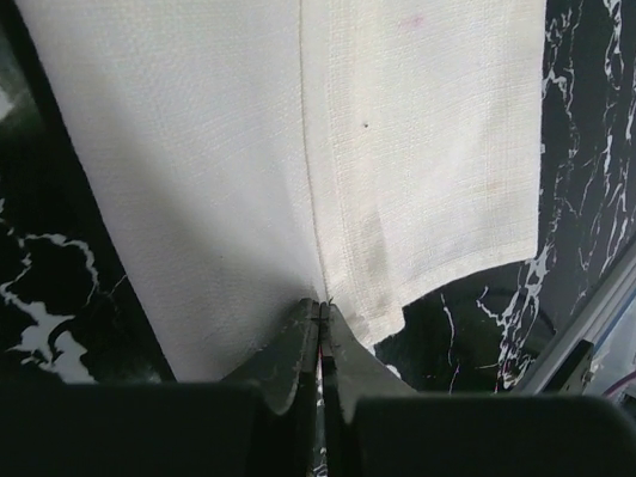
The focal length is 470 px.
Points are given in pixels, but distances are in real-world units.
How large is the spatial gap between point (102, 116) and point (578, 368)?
426mm

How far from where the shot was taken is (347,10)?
0.13 meters

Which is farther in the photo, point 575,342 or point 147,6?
point 575,342

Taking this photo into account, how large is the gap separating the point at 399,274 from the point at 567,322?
25.8 centimetres

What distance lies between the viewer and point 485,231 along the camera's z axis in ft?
0.66

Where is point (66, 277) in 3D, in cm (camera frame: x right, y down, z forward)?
(-5.5, 0.9, 10.2)

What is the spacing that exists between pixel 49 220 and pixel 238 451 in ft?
0.27

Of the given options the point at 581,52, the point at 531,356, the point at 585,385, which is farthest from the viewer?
the point at 585,385

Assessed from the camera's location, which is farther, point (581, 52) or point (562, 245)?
point (562, 245)

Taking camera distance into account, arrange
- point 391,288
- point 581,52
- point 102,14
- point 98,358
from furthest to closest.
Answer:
point 581,52 → point 391,288 → point 98,358 → point 102,14

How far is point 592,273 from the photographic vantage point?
370 mm

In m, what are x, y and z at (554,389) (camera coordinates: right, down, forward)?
(0.195, 0.125, 0.376)

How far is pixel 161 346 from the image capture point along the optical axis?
0.12m

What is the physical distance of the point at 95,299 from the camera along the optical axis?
0.353 ft

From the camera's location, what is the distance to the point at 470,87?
17.3cm

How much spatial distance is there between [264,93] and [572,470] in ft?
0.36

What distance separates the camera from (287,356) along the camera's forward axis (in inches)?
3.73

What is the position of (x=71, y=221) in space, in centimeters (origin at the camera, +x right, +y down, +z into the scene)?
(-5.2, -0.4, 9.9)

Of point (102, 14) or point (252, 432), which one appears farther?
point (102, 14)

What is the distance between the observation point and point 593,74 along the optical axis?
25.4 cm

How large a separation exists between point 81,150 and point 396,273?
0.12 m

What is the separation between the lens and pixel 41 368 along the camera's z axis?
0.10 metres

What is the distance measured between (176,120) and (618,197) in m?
0.36
